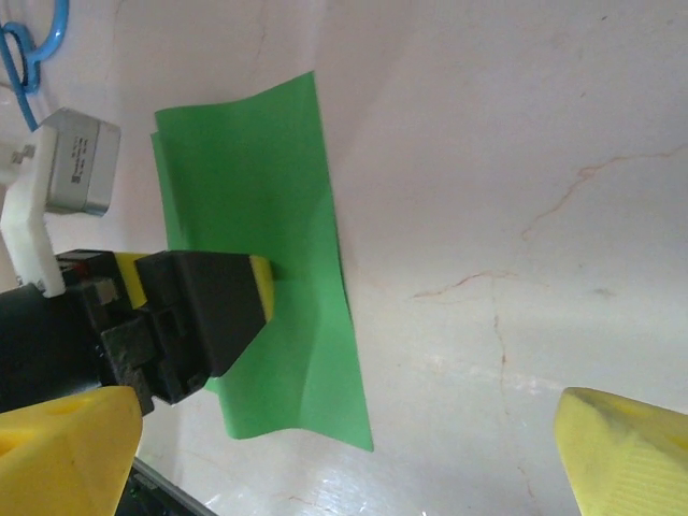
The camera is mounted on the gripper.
Query: As seen in the photo, which lies farther from the camera: the point at <348, 384> or the point at <454, 225>? Return JSON.
Result: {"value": "point at <348, 384>"}
Query: Figure out whether the paper @ <269, 161> or the point at <161, 427> is nearer the camera. Return JSON.
Result: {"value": "paper @ <269, 161>"}
Query: How far off is the point at <188, 48> from whoever took this picture? Use mm. Return JSON.
Result: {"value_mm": 252}
Query: What is the range offset of the point at <328, 440> behind the point at <635, 244>? Use mm. Return JSON.
Result: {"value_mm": 116}
Query: Say the depth of the point at <449, 97>. Use mm. Return JSON.
Result: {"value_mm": 158}
Query: Estimate the distance that separates the point at <635, 244> and the paper @ <269, 161>. Use mm. Return JSON.
Result: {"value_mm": 171}
Query: How much is the distance from the point at <454, 225> to the point at <188, 48>? Use mm. Return JSON.
Result: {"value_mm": 196}
